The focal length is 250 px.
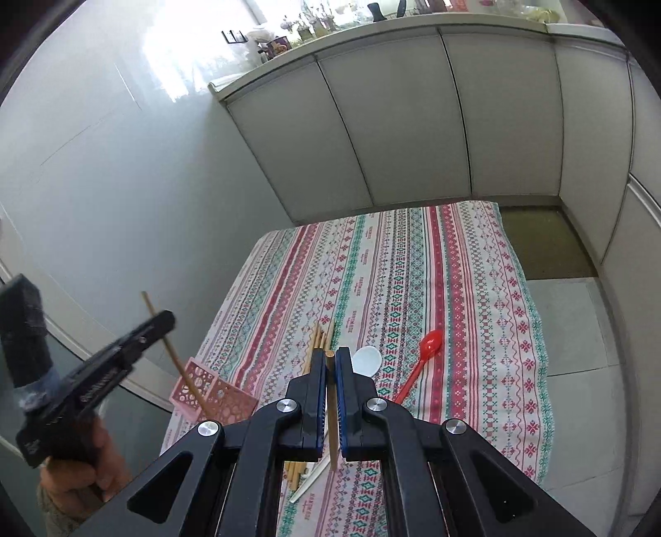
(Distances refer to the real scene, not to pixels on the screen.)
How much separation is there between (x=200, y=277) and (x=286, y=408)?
29.41 inches

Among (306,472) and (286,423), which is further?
(306,472)

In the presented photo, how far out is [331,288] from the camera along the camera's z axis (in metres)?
0.469

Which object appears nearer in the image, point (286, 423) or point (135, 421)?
point (286, 423)

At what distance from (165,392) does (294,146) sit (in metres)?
0.913

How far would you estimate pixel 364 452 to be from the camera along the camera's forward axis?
0.236 ft

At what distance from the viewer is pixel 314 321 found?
17.20 inches

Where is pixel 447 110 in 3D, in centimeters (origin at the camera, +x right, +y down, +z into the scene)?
(37.5, -58.3, 61.2)

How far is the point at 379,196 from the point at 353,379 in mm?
976

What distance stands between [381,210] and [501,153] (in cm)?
55.8

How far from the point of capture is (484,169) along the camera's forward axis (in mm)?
733

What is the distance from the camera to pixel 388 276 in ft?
1.437

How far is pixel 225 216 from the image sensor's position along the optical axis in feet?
2.657

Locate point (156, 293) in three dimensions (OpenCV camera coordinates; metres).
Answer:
(-0.474, 0.008, 0.570)

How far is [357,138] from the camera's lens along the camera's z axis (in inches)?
30.94

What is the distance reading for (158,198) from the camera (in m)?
0.562

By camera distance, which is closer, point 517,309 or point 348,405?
point 348,405

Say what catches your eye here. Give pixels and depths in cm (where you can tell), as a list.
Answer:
- red spoon (426, 351): 32.2 cm
- patterned tablecloth (413, 264): 43.1 cm
- pink perforated basket (207, 393)
- white spoon (367, 360): 35.2 cm
